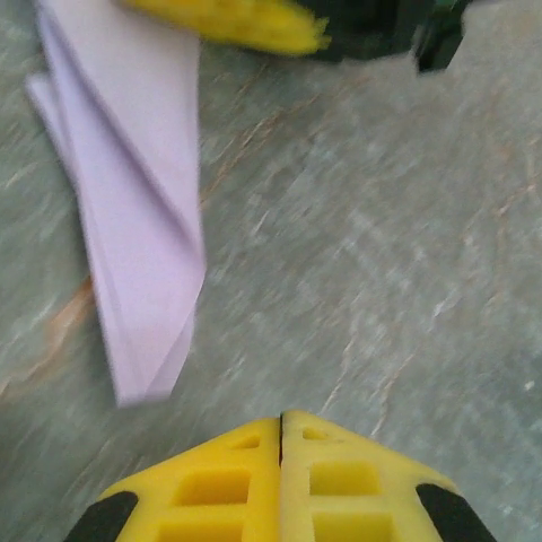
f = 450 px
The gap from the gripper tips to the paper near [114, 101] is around 9 cm.
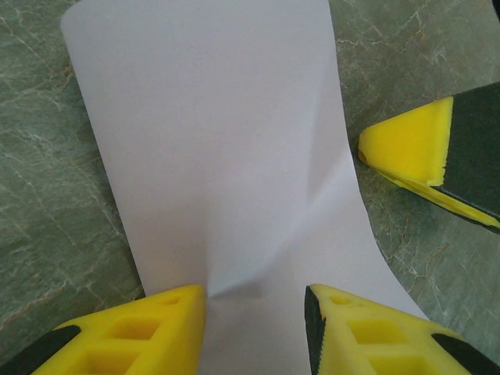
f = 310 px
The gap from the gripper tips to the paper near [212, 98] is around 7 cm.
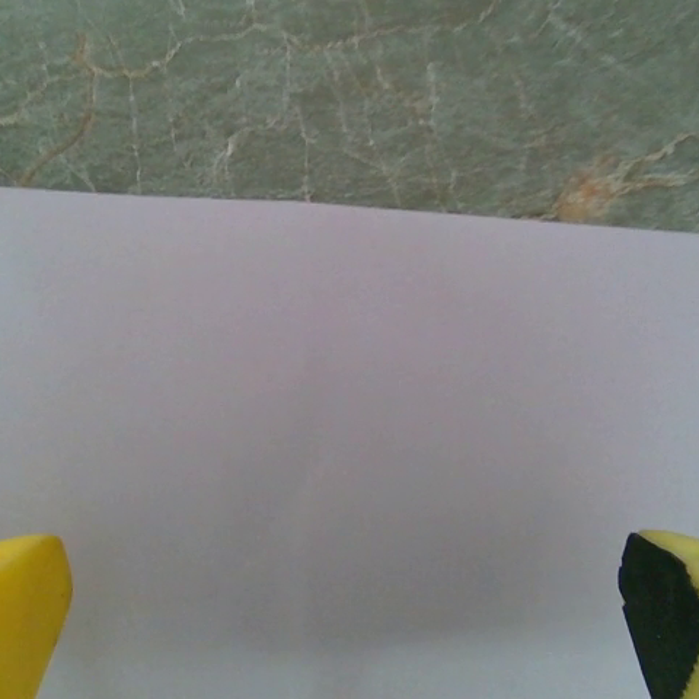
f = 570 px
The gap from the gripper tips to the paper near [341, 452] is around 3 cm.
